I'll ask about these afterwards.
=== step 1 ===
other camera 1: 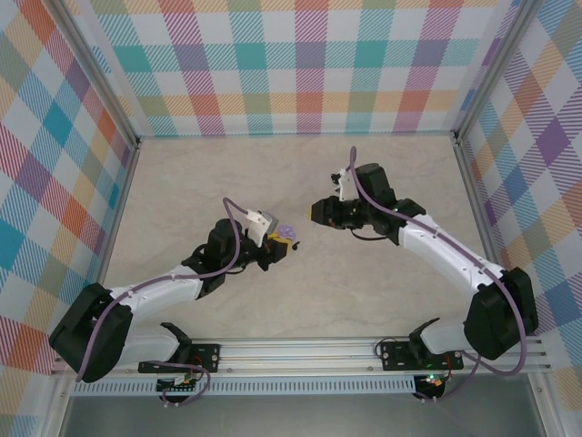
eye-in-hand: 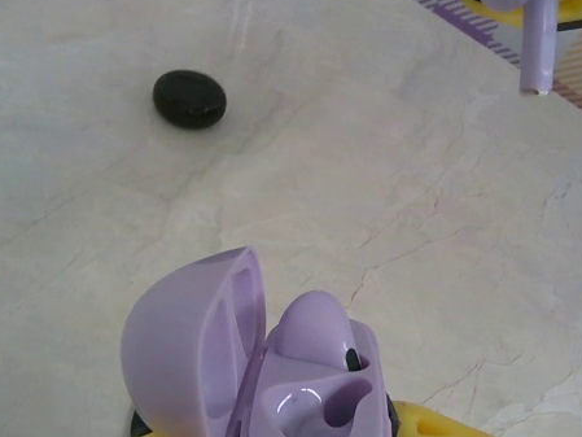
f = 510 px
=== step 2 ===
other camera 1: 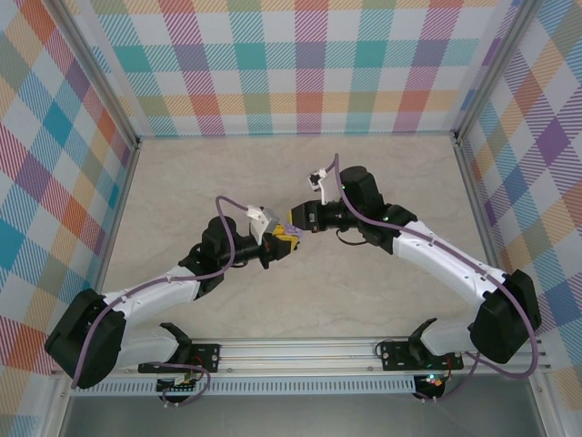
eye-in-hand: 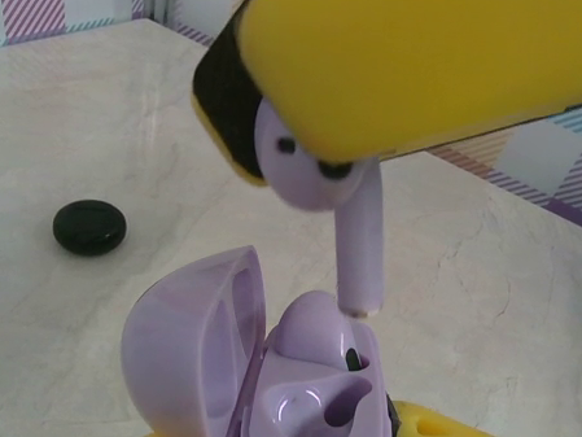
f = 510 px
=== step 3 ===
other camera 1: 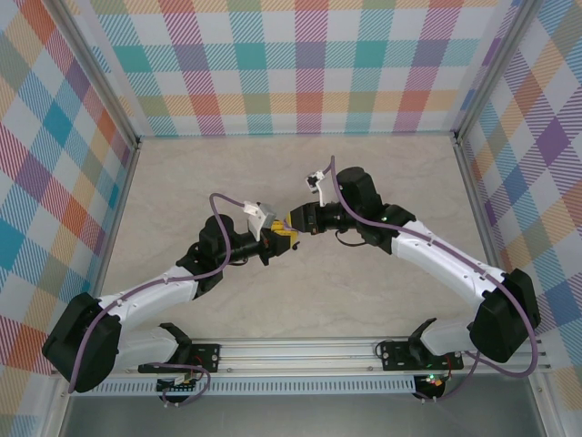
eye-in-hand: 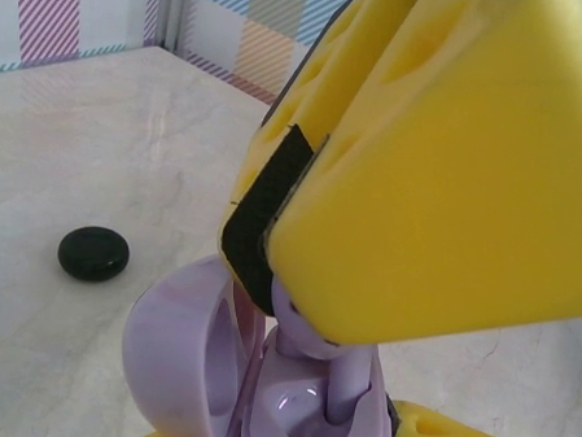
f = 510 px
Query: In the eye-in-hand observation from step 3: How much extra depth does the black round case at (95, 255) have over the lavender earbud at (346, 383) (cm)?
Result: 30.0 cm
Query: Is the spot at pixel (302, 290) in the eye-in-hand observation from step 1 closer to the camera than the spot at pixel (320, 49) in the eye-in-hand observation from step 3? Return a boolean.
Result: False
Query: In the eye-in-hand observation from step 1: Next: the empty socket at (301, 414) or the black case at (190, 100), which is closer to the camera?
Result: The empty socket
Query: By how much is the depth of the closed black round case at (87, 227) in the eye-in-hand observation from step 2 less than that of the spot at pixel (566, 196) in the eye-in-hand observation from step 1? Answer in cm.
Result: 6.8 cm
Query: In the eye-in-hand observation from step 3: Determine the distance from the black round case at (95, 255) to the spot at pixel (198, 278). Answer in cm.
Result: 32.5 cm
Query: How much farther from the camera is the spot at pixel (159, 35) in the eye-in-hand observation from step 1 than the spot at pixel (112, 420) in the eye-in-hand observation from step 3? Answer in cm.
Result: 12.1 cm
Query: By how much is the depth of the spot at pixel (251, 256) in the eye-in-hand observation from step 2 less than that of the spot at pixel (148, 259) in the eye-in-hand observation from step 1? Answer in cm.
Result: 18.2 cm
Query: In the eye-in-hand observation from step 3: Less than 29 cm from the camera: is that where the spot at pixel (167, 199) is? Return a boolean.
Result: False
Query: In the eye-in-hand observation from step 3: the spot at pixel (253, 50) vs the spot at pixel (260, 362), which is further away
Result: The spot at pixel (253, 50)
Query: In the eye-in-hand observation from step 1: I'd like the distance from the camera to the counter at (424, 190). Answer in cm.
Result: 37.8 cm
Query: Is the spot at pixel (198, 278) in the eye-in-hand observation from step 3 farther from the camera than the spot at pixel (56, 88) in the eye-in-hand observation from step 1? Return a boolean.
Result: False
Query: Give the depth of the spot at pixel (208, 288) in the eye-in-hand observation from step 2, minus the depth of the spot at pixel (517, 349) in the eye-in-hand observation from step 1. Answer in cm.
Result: -22.8 cm
